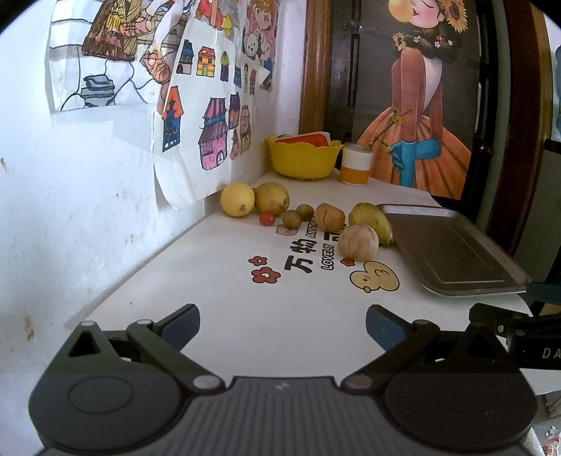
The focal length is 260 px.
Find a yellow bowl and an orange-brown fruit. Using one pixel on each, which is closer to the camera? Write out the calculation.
Yellow bowl: at (302, 158), depth ≈ 60.4 cm
Orange-brown fruit: at (329, 218), depth ≈ 37.1 cm
Compare the depths: 37.1 < 60.4
Answer: orange-brown fruit
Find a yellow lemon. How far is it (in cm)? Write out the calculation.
Location: (237, 199)
Opposite edges: (219, 199), (254, 199)
Apparent span = 254 - 219 = 35 px
True span ≈ 5.5 cm
Depth = focal length * true span / apparent span = 260 * 5.5 / 35 = 40.9 cm
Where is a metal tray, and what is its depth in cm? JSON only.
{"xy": [452, 253], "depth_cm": 35.1}
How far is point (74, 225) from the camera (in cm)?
16.8
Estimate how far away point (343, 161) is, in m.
0.658
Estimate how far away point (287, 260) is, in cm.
31.0
